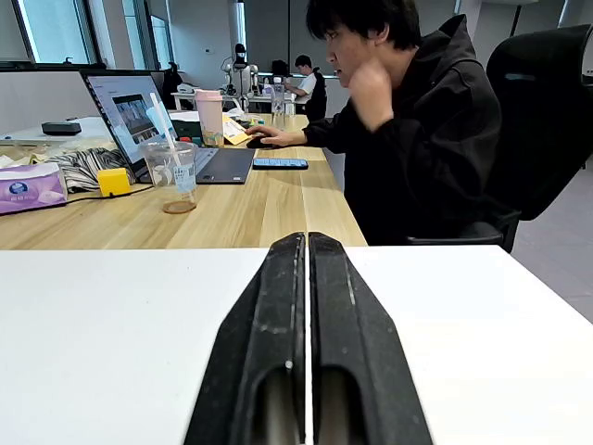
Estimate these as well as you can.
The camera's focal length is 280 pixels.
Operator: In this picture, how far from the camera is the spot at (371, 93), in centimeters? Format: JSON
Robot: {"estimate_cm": 57.6}
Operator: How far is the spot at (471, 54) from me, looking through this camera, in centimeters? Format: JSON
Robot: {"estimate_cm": 58.1}
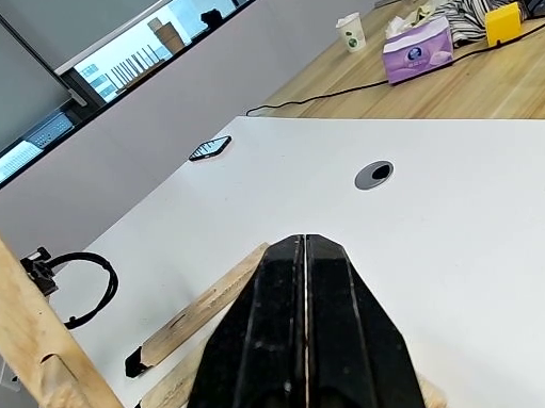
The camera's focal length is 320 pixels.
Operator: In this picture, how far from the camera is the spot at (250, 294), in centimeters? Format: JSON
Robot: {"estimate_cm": 6.8}
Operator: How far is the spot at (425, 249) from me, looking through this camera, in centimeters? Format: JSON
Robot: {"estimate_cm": 31.2}
